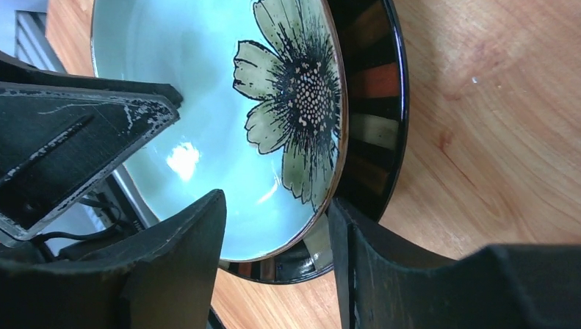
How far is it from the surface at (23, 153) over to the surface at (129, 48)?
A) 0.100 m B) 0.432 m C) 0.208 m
A
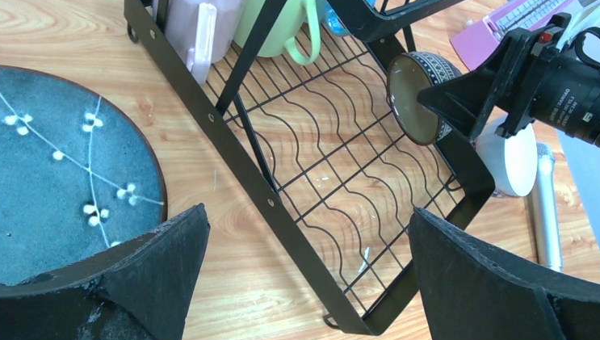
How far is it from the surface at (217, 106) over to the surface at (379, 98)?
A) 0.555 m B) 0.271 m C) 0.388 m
B
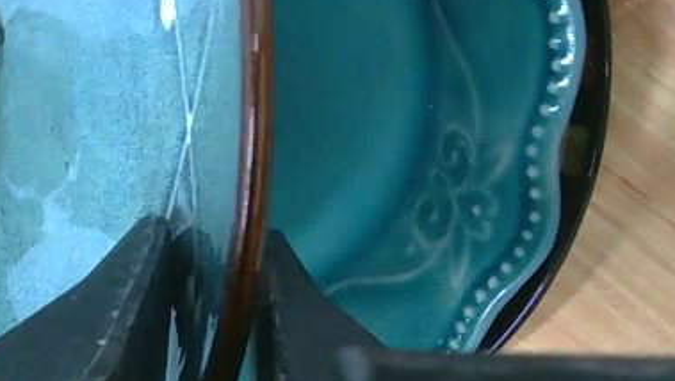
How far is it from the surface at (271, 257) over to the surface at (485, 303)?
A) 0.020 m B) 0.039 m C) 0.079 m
C
